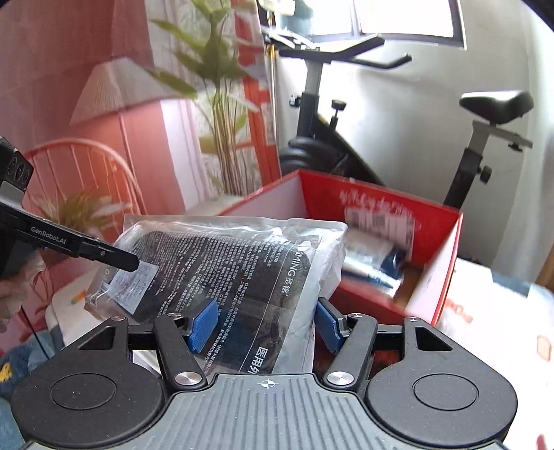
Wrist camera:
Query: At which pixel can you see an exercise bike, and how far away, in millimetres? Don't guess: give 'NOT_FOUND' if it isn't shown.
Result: (x=340, y=151), 838 mm
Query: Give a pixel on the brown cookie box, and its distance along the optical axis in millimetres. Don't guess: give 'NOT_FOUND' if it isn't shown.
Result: NOT_FOUND
